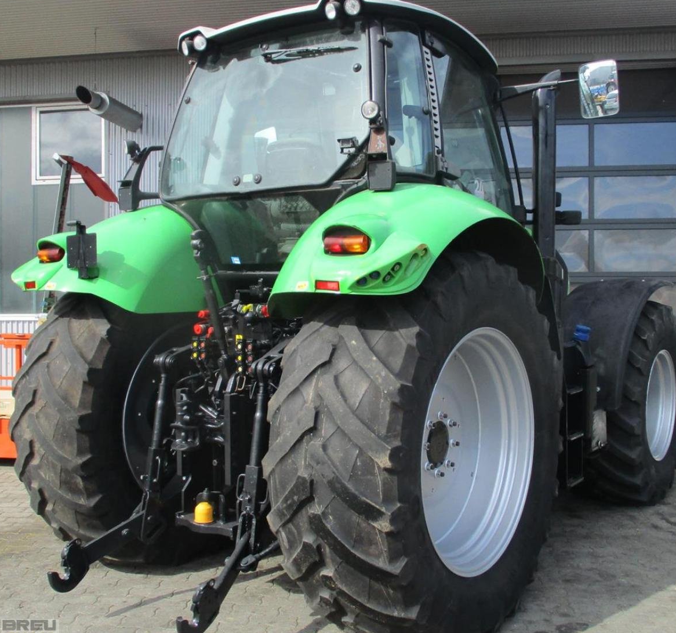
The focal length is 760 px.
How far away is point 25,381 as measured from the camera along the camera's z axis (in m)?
3.35

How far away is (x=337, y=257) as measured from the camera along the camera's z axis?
2.45m

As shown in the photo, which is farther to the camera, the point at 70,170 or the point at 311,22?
the point at 70,170

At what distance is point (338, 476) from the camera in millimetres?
2375

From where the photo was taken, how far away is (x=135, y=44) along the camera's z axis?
27.0 feet

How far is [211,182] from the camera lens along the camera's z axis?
11.6 feet

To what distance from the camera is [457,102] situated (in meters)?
3.74

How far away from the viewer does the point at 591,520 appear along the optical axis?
4.45 m

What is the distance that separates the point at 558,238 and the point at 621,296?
380cm

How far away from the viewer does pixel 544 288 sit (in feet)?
11.6

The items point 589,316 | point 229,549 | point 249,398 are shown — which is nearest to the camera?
point 249,398

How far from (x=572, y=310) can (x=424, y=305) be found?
2501mm

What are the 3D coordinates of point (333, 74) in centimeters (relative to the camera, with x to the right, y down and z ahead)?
(-2, -103, 324)

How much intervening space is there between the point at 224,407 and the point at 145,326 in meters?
0.71

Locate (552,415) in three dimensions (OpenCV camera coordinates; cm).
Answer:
(92, 43, 326)

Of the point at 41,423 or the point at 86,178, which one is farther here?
the point at 86,178

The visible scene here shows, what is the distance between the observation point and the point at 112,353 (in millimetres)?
3261

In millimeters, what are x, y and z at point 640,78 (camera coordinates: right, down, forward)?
(3256, -2557, 8149)

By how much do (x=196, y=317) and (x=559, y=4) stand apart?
544 centimetres

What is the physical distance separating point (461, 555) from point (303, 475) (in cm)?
90

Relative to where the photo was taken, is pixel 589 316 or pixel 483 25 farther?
pixel 483 25

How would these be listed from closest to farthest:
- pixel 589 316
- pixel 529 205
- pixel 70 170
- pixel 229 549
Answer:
pixel 229 549
pixel 589 316
pixel 70 170
pixel 529 205

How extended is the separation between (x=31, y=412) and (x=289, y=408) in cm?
140
